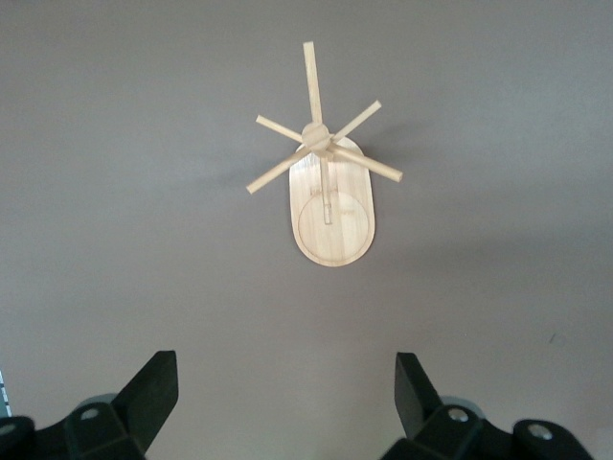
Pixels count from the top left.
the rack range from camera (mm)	614
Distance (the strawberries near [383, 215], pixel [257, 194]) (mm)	Strawberries not found.
